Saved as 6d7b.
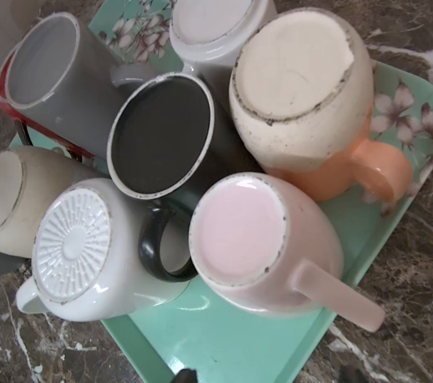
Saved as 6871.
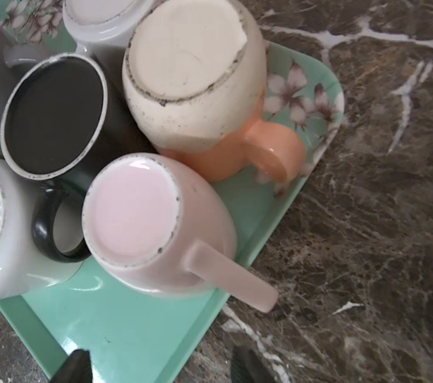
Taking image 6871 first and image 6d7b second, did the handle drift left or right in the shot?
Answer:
right
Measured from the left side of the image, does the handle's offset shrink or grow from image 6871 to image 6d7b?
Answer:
grow
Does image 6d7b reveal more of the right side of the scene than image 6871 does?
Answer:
no
